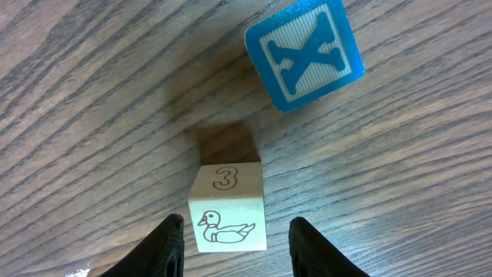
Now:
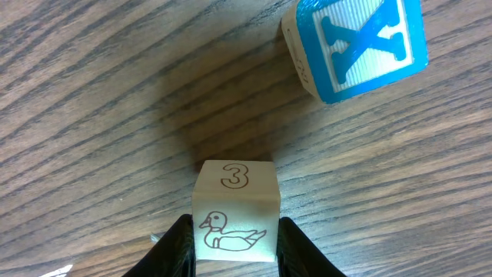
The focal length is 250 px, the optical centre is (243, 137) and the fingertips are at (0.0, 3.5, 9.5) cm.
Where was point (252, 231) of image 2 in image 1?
[243, 225]
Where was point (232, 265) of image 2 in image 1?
[231, 256]
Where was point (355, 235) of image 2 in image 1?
[339, 221]
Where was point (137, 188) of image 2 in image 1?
[139, 193]
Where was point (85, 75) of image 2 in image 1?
[84, 100]
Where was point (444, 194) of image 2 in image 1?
[416, 178]
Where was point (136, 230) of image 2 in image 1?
[143, 230]
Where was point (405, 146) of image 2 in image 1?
[374, 138]
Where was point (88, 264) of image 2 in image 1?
[104, 262]
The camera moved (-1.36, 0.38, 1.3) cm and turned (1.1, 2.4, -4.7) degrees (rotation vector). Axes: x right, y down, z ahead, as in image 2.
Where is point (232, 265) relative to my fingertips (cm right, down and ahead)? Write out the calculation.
Same point in image 1: (231, 256)
Lens distortion: small
Without the rotation = (231, 256) rotated by (-1.1, -2.4, 4.7) degrees = (210, 261)
Parallax in x = 210 − 232 = -22 px
Pixels from centre = 210 − 243 = -33 px
Depth = (focal length × move right − pixels from centre × move ahead) / parallax = (250 × (-1.36) − (-33) × 1.3) / (-22) = (-340 − (-42.9)) / (-22) = -297.1 / (-22) = 13.5 cm
Right of the camera = (x − centre x) × depth / focal length = (232 − 243) × 13.5 / 250 = -0.6 cm
Down from the camera = (y − centre y) × depth / focal length = (265 − 137) × 13.5 / 250 = 6.9 cm
Offset = (right, down, depth) − fingertips = (-0.6, 6.9, 13.5) − (0.0, 3.5, 9.5) = (-0.6, 3.4, 4.0) cm
If I closed now, would that point be between the fingertips? no
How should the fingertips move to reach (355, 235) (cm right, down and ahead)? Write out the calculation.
Same point in image 1: (339, 221)
Lens distortion: small
Without the rotation = (339, 221) rotated by (-1.1, -2.4, 4.7) degrees = (320, 232)
Parallax in x = 320 − 355 = -35 px
Pixels from centre = 320 − 243 = 77 px
Depth = (focal length × move right − pixels from centre × move ahead) / parallax = (250 × (-1.36) − 77 × 1.3) / (-35) = (-340 − 100.1) / (-35) = -440.1 / (-35) = 12.6 cm
Right of the camera = (x − centre x) × depth / focal length = (355 − 243) × 12.6 / 250 = 5.6 cm
Down from the camera = (y − centre y) × depth / focal length = (235 − 137) × 12.6 / 250 = 4.9 cm
Offset = (right, down, depth) − fingertips = (5.6, 4.9, 12.6) − (0.0, 3.5, 9.5) = (5.6, 1.4, 3.1) cm
If I closed now, would that point be between the fingertips? no
